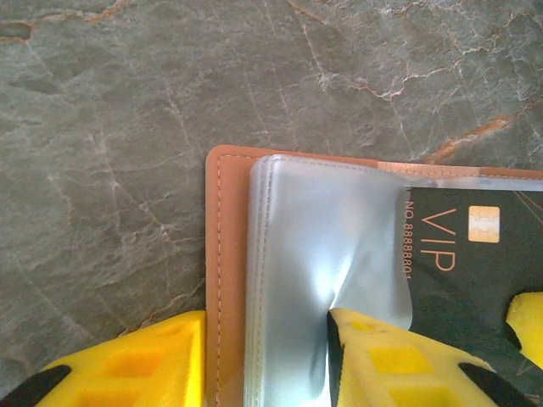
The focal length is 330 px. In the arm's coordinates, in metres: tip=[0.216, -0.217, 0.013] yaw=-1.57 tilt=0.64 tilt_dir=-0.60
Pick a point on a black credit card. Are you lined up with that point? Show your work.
Black credit card: pixel (475, 263)
Where the gripper would land, going straight down: (271, 327)
Error right in the image ≈ 0.061 m
Error up in the image ≈ 0.016 m
Image right, in the arm's axes = (cos(yaw), sin(yaw)) = (cos(-1.57), sin(-1.57)) = (0.001, -1.000)
Image up, in the arm's axes = (-sin(yaw), cos(yaw)) = (1.000, 0.001)
Move = error right × image right + error up × image up = 0.061 × (0.001, -1.000) + 0.016 × (1.000, 0.001) = (0.016, -0.061) m
Goal = tip + move = (0.216, -0.217) + (0.016, -0.061) = (0.232, -0.278) m
Distance to move = √(0.016² + (-0.061)²) = 0.063 m
Lined up (within 0.02 m)? 0.063 ≥ 0.02, so no
